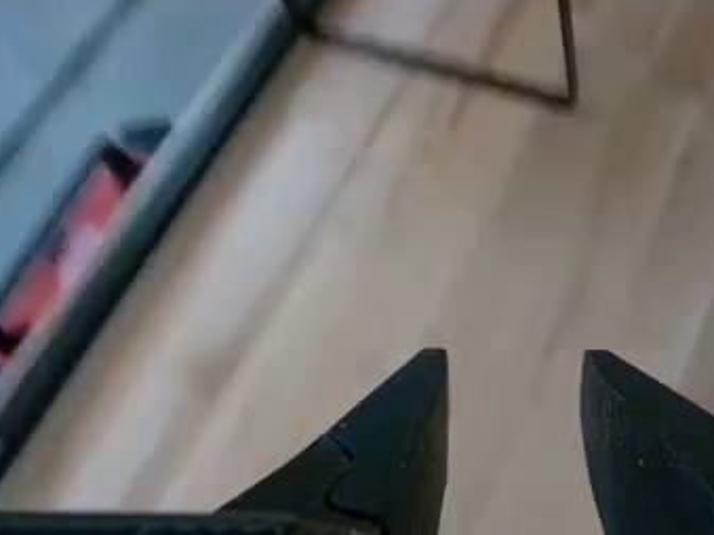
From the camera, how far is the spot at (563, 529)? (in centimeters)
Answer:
It's 31.4 cm away.
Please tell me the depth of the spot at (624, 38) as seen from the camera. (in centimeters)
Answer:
Roughly 41.6 cm from the viewpoint.
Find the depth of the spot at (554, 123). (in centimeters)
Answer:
That's 40.7 cm.
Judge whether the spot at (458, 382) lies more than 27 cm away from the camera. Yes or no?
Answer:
Yes
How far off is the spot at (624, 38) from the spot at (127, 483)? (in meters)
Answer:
Roughly 0.399 m.
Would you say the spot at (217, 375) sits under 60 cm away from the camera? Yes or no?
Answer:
Yes
